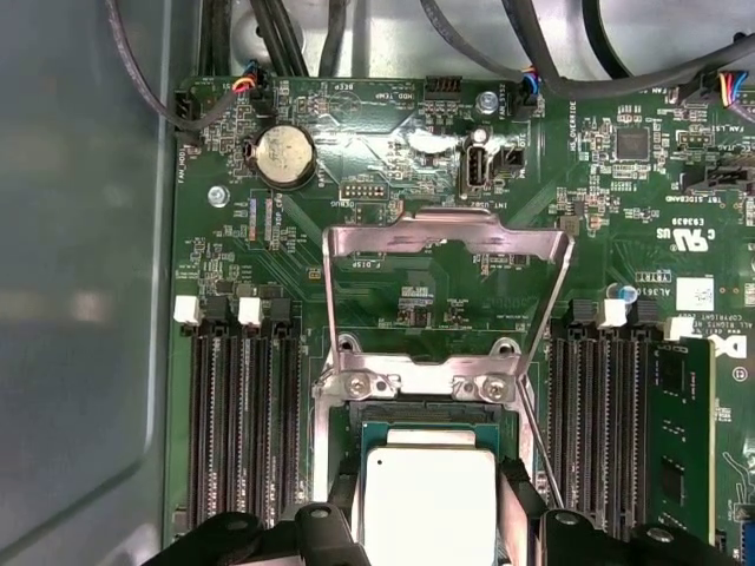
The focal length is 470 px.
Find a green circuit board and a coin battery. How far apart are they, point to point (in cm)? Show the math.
Green circuit board: pixel (391, 177), depth ≈ 16.5 cm
Coin battery: pixel (288, 155), depth ≈ 16.0 cm
Difference across the image ≈ 3.6 cm
Depth difference = 16.5 - 16.0 = 0.5 cm
Total distance = √(difference across the image² + depth difference²) = √(3.6² + 0.5²) = 3.6 cm
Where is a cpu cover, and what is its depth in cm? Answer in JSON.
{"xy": [450, 231], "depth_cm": 16.3}
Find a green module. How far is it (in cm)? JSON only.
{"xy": [682, 449], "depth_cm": 14.0}
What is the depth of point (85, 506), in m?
0.123
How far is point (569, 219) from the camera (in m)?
0.161
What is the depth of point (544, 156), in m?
0.165
